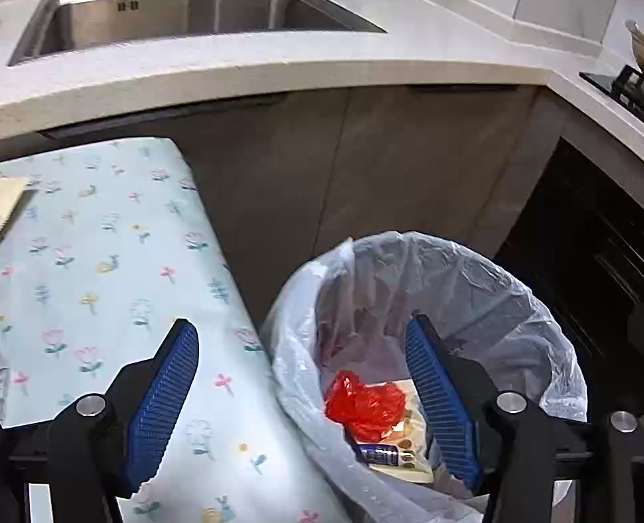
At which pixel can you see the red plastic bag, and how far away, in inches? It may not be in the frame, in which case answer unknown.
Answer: (x=365, y=402), 17 inches
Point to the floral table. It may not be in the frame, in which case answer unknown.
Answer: (x=138, y=260)
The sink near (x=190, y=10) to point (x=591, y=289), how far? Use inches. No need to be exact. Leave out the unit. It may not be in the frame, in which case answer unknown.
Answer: 43
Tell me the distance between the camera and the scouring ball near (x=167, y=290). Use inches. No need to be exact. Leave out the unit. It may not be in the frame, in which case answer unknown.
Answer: unknown
